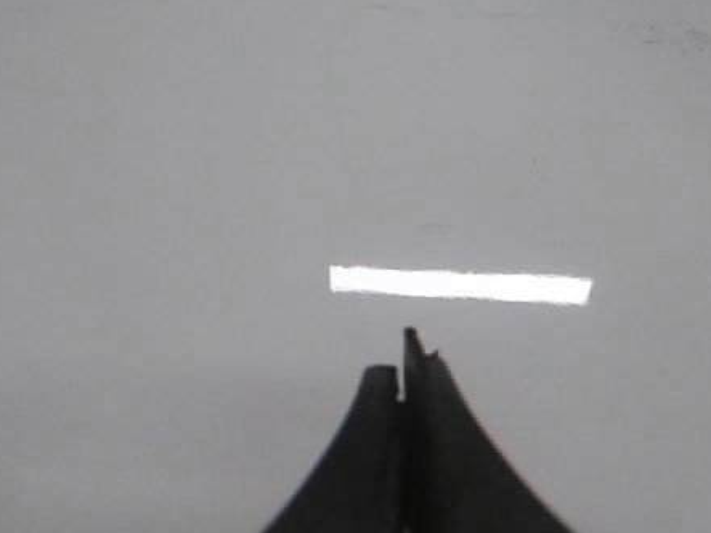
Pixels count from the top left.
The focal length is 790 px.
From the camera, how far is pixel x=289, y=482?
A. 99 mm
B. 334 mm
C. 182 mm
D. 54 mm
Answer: B.
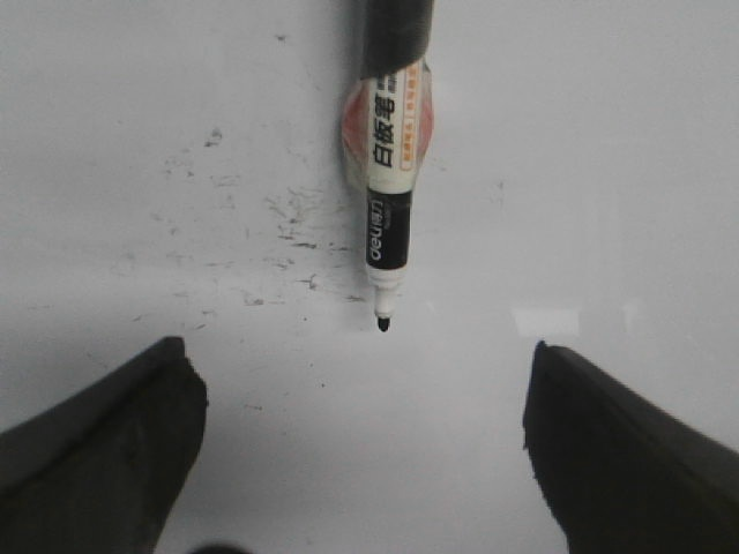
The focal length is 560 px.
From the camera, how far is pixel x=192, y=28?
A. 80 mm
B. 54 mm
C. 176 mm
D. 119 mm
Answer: C.
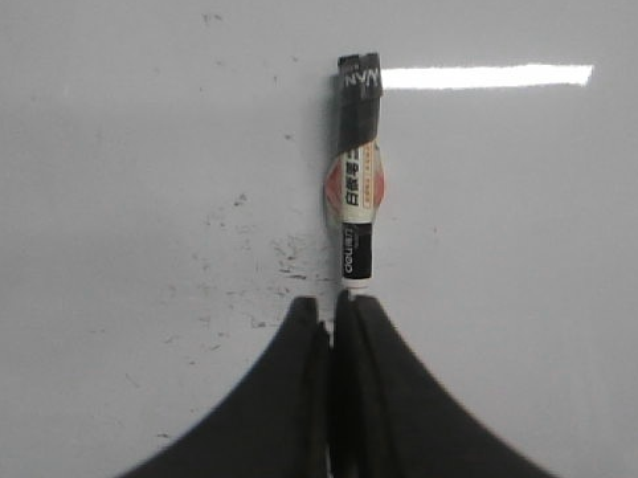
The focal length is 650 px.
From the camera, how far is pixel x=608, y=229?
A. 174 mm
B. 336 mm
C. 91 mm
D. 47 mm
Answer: B.
